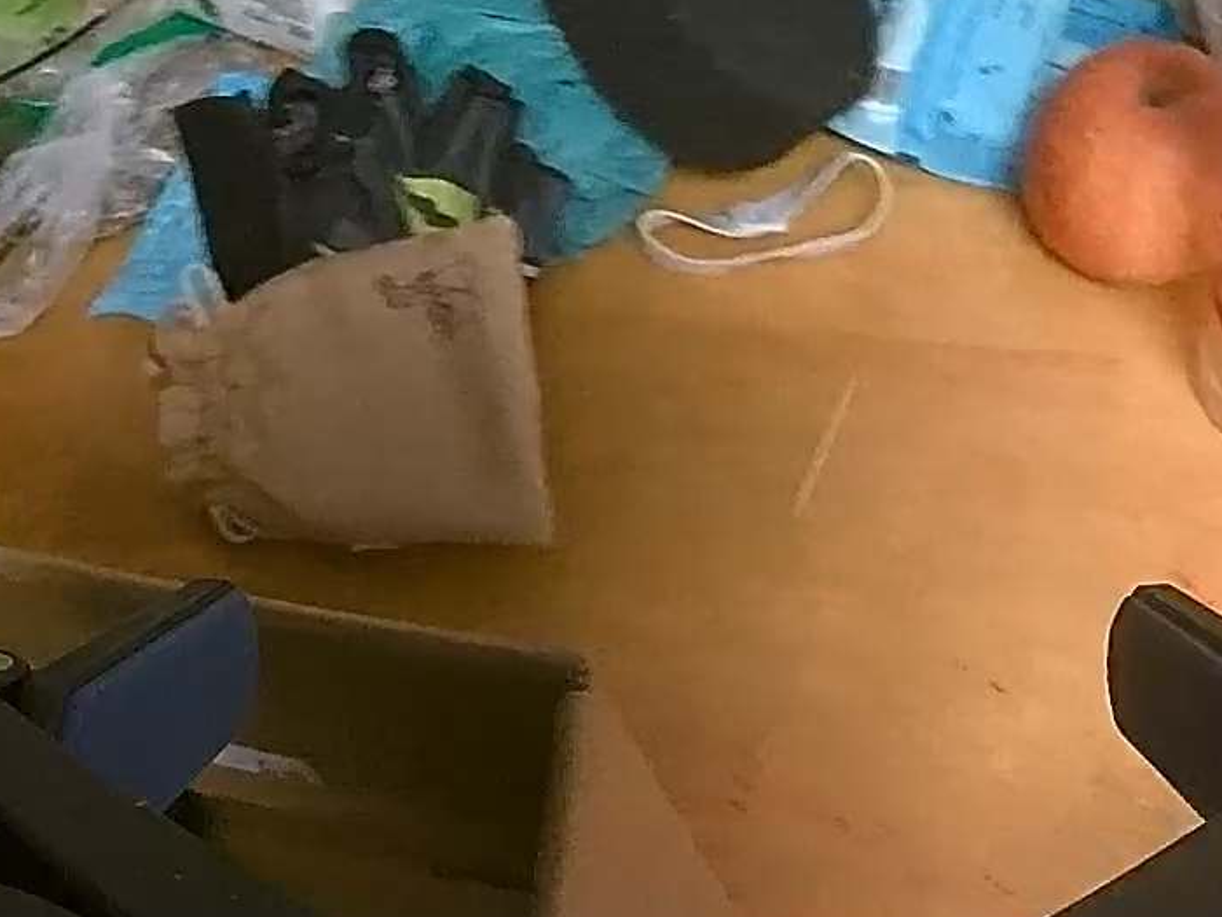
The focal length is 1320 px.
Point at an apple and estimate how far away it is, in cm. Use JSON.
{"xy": [1137, 158], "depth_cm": 38.4}
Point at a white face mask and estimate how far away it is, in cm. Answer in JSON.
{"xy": [775, 219], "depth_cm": 45.5}
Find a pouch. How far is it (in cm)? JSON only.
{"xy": [370, 392], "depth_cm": 38.1}
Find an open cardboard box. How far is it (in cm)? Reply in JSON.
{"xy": [393, 744], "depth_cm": 21.6}
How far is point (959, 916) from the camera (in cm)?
30.2
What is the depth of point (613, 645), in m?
0.366
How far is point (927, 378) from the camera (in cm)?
40.9
